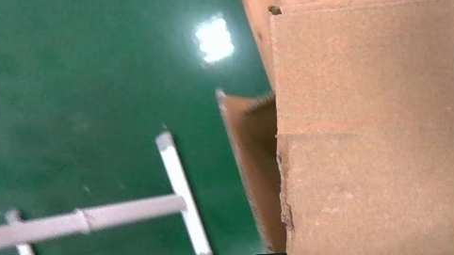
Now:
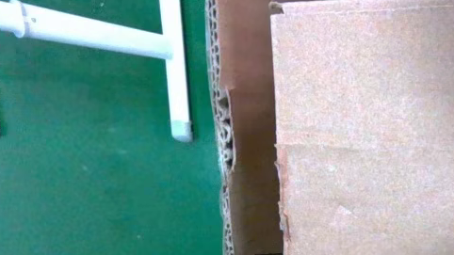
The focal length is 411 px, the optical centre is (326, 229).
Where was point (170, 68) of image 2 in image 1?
[187, 216]
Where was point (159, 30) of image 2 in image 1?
[171, 191]
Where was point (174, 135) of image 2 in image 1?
out of view
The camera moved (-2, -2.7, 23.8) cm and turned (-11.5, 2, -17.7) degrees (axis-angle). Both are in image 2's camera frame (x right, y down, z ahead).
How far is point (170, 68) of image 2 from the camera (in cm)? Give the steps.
Same point in image 1: (187, 216)
Lens distortion: small
Without the rotation = (187, 216) rotated by (11.5, -2, 17.7) degrees = (190, 86)
Disparity in x = 190 − 170 = 20 px
Pixels from centre = 190 − 326 = -136 px
Depth = (focal length × move right − pixels from centre × move ahead) / disparity = (411 × (-2) − (-136) × 23.8) / 20 = (-822 − (-3236.8)) / 20 = 2414.8 / 20 = 120.7 cm
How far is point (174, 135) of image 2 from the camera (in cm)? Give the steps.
Same point in image 1: out of view, so can't triangulate
Depth by eye ≈ 130.0 cm
